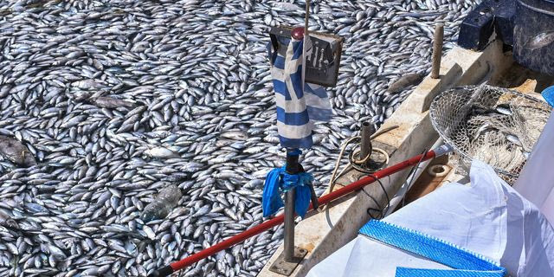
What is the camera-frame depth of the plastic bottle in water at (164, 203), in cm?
647.7
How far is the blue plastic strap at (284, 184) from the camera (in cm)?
470.3
